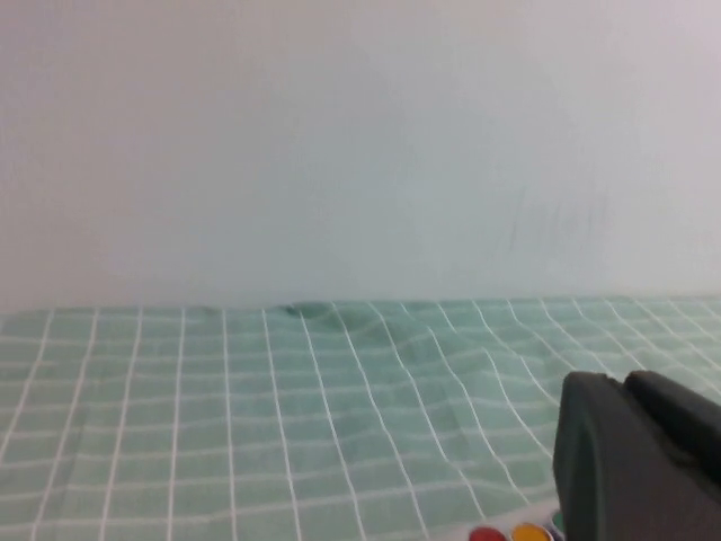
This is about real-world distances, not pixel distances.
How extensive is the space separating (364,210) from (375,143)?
0.081m

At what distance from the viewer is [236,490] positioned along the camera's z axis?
1.811 ft

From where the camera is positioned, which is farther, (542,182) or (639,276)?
(639,276)

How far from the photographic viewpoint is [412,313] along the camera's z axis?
32.69 inches

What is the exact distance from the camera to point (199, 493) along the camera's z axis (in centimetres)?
54.9

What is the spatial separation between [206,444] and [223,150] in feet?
1.030

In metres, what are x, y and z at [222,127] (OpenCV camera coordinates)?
(-0.138, -0.160, 0.723)

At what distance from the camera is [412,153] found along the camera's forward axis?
77.7 cm

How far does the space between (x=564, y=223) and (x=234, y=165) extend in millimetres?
415

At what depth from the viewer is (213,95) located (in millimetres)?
703

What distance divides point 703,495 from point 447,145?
2.379 ft

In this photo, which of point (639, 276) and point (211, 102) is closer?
point (211, 102)

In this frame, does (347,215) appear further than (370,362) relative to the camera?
Yes

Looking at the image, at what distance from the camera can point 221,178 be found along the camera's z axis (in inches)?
29.59

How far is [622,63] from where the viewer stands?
2.531 ft

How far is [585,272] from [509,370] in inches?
9.56

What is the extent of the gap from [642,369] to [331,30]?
1.596 feet

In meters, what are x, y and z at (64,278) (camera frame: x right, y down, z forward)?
(-0.326, -0.001, 0.777)

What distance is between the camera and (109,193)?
738 mm

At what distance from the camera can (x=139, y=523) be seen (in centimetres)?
51.8

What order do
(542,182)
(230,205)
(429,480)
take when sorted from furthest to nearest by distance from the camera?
(542,182), (230,205), (429,480)

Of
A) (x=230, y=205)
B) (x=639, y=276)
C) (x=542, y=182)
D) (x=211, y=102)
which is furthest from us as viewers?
(x=639, y=276)

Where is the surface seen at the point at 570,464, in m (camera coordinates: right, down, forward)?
(0.034, 0.029, 0.109)
